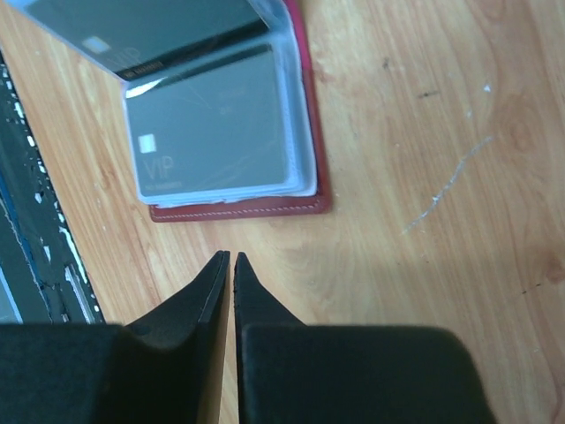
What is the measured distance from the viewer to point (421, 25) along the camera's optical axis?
5.17 inches

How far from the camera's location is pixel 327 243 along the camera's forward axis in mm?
168

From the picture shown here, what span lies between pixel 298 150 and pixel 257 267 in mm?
66

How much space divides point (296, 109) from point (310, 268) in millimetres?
70

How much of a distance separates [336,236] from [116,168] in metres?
0.137

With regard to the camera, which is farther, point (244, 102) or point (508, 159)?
point (244, 102)

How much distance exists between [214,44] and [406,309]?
0.134 m

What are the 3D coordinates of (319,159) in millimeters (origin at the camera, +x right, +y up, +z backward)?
(15, 22, -158)

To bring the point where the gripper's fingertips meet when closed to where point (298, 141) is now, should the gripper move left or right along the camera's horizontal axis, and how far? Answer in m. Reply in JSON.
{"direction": "right", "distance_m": 0.027}

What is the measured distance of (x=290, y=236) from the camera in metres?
0.175

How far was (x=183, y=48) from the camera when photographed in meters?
0.157

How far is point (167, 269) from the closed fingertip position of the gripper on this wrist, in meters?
0.087

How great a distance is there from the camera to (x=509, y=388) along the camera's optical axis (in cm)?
14.9

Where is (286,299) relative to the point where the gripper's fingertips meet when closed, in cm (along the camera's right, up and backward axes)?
(2.2, -2.3, -3.7)

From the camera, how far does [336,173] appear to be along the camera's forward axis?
0.158 meters

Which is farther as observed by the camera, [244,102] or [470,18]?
[244,102]

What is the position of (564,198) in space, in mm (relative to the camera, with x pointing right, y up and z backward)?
(88, 4, -127)

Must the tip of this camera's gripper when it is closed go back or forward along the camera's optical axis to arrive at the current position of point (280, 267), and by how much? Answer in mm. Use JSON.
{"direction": "forward", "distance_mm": 34}

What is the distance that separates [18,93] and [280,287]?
0.734 ft

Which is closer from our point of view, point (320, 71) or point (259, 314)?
point (259, 314)

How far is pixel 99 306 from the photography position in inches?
10.34

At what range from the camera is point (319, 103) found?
15.3 cm

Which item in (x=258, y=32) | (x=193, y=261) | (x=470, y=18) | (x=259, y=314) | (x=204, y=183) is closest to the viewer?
(x=259, y=314)

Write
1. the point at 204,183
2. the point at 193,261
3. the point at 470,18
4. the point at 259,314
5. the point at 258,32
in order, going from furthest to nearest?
the point at 193,261, the point at 204,183, the point at 258,32, the point at 470,18, the point at 259,314

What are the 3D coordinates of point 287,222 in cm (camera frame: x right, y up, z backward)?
(0.2, -0.5, -17.4)

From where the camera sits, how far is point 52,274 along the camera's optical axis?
28.2cm

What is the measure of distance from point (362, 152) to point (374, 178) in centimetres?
1.1
